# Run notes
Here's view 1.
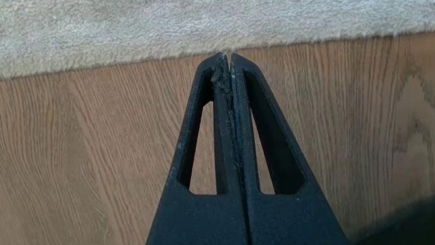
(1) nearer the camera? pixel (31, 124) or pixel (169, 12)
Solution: pixel (169, 12)
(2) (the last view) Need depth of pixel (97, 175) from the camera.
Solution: ~560 millimeters
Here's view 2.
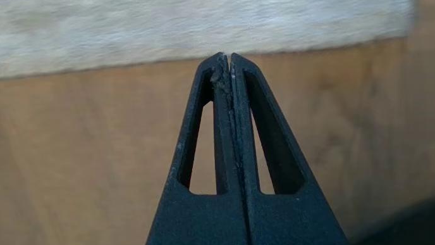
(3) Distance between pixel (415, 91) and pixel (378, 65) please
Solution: ~59 millimeters
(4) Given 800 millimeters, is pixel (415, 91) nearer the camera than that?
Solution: yes
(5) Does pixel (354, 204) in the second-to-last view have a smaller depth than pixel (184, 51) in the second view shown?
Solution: no
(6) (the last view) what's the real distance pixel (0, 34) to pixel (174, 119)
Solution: ~228 millimeters
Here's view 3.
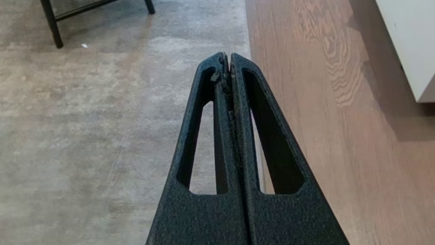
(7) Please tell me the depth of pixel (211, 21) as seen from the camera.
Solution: ~1641 millimeters
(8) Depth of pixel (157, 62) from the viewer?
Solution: ~1529 millimeters
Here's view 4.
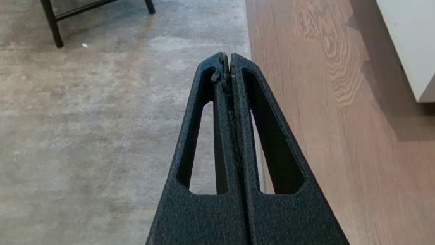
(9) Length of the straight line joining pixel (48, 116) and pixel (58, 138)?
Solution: ~108 millimeters
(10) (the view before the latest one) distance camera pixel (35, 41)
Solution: ~1612 millimeters
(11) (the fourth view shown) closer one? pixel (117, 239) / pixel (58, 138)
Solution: pixel (117, 239)
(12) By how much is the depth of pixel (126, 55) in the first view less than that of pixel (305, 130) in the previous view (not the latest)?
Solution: 889 millimeters
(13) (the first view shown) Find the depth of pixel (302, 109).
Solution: ~506 millimeters
